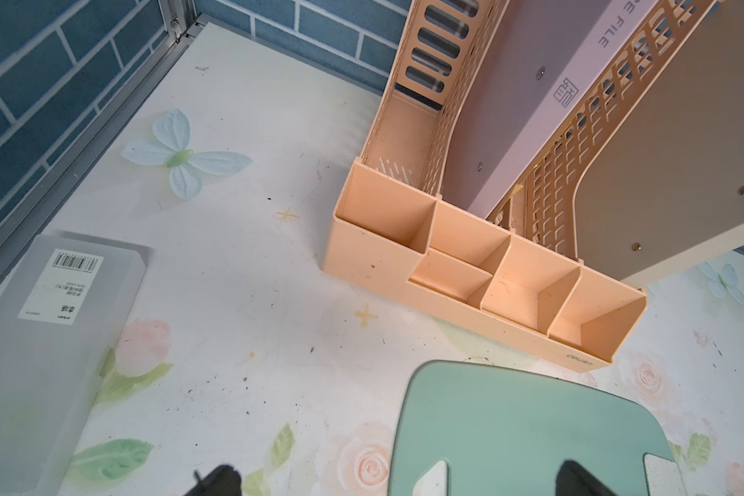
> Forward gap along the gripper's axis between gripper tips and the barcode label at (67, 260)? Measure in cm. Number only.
17.7
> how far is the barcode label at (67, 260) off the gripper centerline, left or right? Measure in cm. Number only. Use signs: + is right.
-26.0
